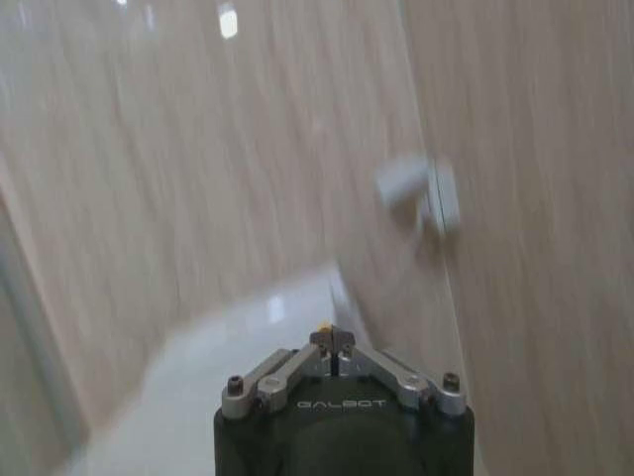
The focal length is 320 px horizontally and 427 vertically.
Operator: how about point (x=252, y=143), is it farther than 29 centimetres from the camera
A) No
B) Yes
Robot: B
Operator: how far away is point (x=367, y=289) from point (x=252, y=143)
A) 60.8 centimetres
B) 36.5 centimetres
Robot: B
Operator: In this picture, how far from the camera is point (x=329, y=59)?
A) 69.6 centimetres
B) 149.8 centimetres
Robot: A
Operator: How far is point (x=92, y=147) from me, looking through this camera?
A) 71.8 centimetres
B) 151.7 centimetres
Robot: A
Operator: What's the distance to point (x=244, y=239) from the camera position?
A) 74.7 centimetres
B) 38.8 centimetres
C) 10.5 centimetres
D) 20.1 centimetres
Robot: A
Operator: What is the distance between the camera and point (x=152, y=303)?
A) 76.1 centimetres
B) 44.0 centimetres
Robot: A
